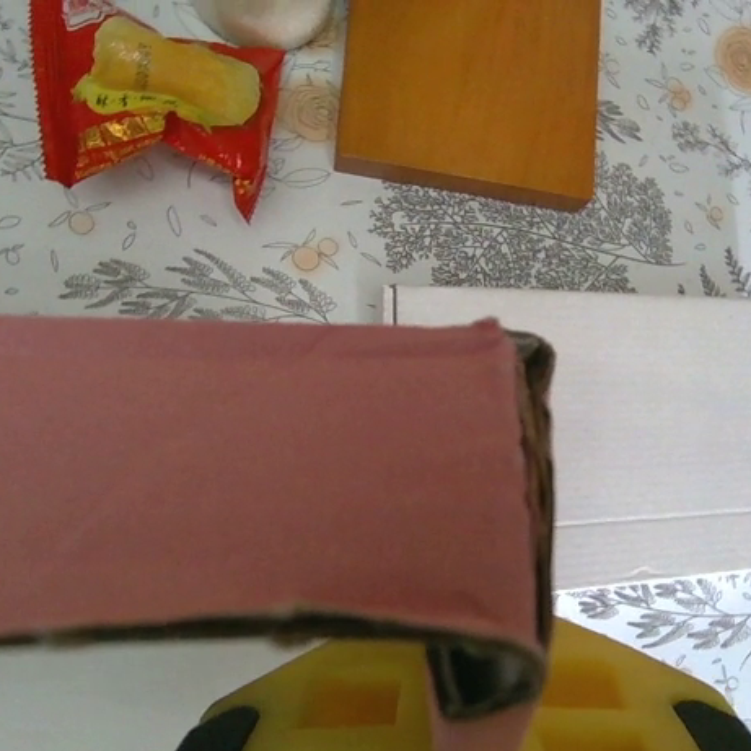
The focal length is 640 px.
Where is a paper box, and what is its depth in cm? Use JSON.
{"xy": [673, 390], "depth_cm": 28.8}
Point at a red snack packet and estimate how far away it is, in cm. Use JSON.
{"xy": [90, 134], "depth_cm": 22.9}
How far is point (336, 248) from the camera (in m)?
0.283
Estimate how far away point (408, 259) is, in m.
0.292
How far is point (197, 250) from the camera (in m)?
0.267
